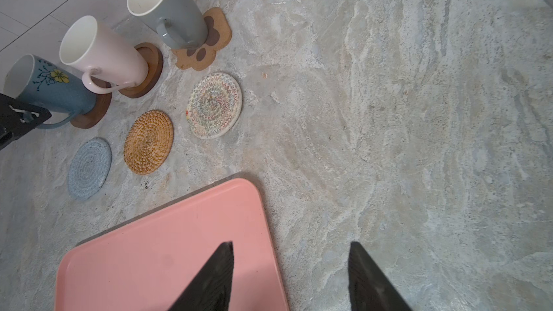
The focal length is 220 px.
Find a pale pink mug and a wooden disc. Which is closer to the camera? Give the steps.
Pale pink mug: pixel (103, 54), depth ≈ 34.5 cm
Wooden disc: pixel (94, 118), depth ≈ 44.7 cm
Comparison: 34.5 < 44.7
Closer: pale pink mug
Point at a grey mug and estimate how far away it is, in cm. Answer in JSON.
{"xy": [167, 10], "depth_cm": 31.4}
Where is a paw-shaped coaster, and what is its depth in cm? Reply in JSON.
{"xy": [200, 57], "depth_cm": 39.6}
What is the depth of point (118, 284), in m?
0.339
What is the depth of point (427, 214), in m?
0.239
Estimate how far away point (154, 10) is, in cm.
30.5
